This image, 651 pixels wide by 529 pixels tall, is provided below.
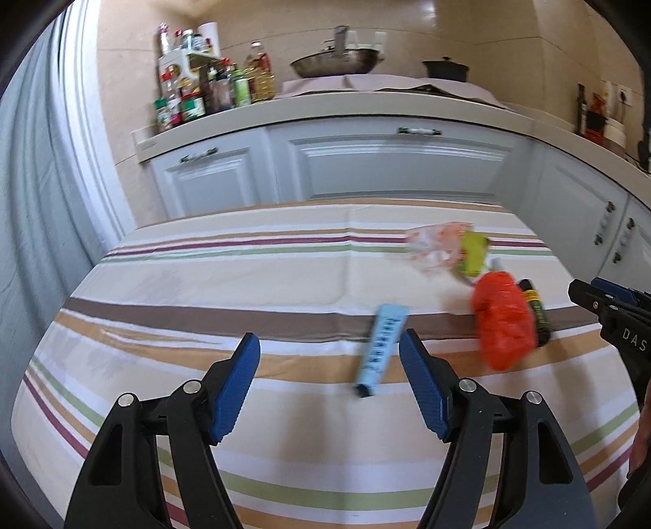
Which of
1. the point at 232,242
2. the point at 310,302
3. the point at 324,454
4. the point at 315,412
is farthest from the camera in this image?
the point at 232,242

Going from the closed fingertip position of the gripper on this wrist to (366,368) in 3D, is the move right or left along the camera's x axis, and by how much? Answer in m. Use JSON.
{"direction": "right", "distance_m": 0.024}

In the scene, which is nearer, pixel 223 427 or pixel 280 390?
pixel 223 427

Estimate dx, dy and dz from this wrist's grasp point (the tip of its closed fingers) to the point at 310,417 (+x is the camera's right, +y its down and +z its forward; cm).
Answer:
(-1.2, 5.7, 1.0)

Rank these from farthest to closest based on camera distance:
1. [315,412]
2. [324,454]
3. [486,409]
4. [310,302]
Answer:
1. [310,302]
2. [315,412]
3. [324,454]
4. [486,409]

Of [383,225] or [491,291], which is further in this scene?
[383,225]

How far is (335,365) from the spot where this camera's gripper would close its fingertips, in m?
0.051

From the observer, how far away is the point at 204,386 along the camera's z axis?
0.235 feet

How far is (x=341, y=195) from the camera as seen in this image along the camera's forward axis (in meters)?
0.681

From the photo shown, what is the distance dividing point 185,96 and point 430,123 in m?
0.692

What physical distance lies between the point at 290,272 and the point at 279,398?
136mm

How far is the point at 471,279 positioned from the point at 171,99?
852 mm

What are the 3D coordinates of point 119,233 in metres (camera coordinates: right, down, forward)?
(-0.574, -0.109, 0.498)

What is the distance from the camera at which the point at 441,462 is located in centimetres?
10.6

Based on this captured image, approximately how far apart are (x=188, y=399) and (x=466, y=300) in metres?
0.224

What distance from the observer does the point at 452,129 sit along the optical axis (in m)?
0.532

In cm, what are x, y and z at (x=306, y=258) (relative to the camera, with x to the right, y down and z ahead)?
(-2.5, -1.7, 27.5)

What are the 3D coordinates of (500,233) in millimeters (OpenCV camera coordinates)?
(241, -56, 289)

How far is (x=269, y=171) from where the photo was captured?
0.621 metres

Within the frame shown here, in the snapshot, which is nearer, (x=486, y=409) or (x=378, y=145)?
(x=486, y=409)

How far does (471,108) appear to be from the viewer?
47.4 cm

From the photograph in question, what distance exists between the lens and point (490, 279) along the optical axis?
0.172m

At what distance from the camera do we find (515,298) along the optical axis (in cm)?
13.2

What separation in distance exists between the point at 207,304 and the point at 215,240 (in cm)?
13.4

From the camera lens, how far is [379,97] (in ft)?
1.587

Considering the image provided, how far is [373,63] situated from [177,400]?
96.7cm

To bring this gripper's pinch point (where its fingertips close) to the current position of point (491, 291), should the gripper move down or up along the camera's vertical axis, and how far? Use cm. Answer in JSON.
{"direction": "up", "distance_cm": 2.1}
